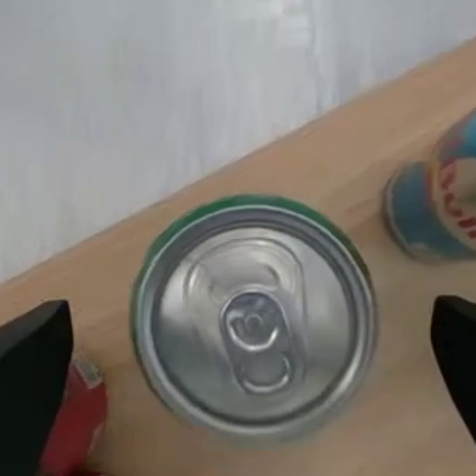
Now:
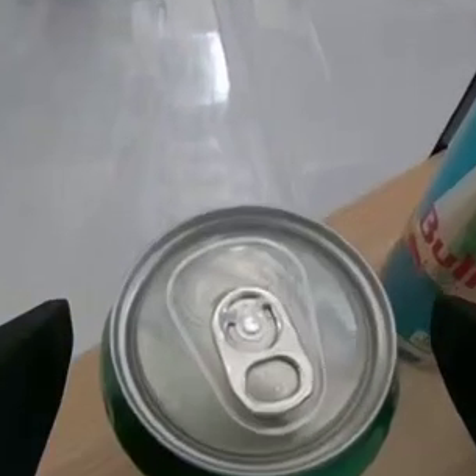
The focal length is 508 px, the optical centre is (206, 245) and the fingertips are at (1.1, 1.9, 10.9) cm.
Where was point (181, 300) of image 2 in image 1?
[196, 288]
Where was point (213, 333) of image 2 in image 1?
[221, 324]
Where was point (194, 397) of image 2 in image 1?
[200, 369]
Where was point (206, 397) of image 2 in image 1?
[210, 371]
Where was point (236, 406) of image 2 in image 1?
[233, 384]
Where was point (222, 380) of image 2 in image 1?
[223, 363]
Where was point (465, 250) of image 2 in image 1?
[471, 213]
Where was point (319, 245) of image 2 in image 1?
[324, 248]
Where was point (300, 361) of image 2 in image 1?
[290, 357]
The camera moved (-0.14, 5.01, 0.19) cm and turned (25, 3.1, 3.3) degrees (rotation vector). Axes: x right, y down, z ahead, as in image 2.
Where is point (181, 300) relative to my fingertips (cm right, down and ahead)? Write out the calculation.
Same point in image 1: (196, 288)
Lens distortion: small
Without the rotation = (196, 288) rotated by (-25, -3.1, -3.3) degrees = (174, 538)
Disparity in y = 538 - 300 = 238 px
Pixels from centre = 538 - 245 = 293 px
Depth = (focal length * move down - pixels from centre * move ahead) / disparity = (508 * 5.01 - 293 * 0.19) / 238 = (2545.08 - 55.67) / 238 = 2489.41 / 238 = 10.5 cm
Right of the camera = (x - centre x) * depth / focal length = (181 - 206) * 10.5 / 508 = -0.5 cm
Down from the camera = (y - centre y) * depth / focal length = (300 - 245) * 10.5 / 508 = 1.1 cm
From the fingertips = (right, down, depth) - fingertips = (-0.5, 1.1, 10.5) - (1.1, 1.9, 10.9) = (-1.6, -0.8, -0.4) cm
Between the fingers? yes
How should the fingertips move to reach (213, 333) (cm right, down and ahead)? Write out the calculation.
Same point in image 1: (221, 324)
Lens distortion: small
Without the rotation = (221, 324) rotated by (-25, -3.1, -3.3) degrees = (206, 585)
Disparity in y = 585 - 333 = 252 px
Pixels from centre = 585 - 245 = 340 px
Depth = (focal length * move down - pixels from centre * move ahead) / disparity = (508 * 5.01 - 340 * 0.19) / 252 = (2545.08 - 64.6) / 252 = 2480.48 / 252 = 9.8 cm
Right of the camera = (x - centre x) * depth / focal length = (213 - 206) * 9.8 / 508 = 0.1 cm
Down from the camera = (y - centre y) * depth / focal length = (333 - 245) * 9.8 / 508 = 1.7 cm
From the fingertips = (right, down, depth) - fingertips = (0.1, 1.7, 9.8) - (1.1, 1.9, 10.9) = (-1.0, -0.2, -1.1) cm
Between the fingers? yes
